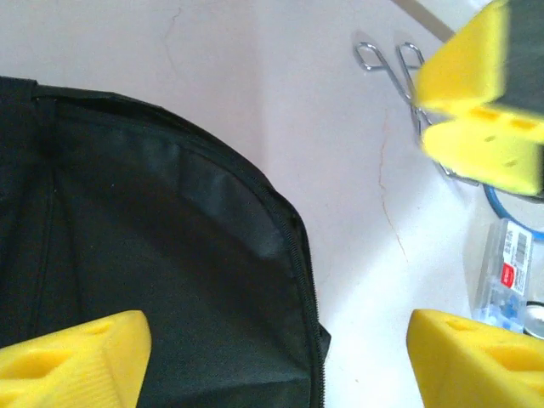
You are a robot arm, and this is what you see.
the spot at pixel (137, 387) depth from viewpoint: 9 centimetres
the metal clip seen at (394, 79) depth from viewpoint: 43 centimetres
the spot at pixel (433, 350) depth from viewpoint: 8 centimetres
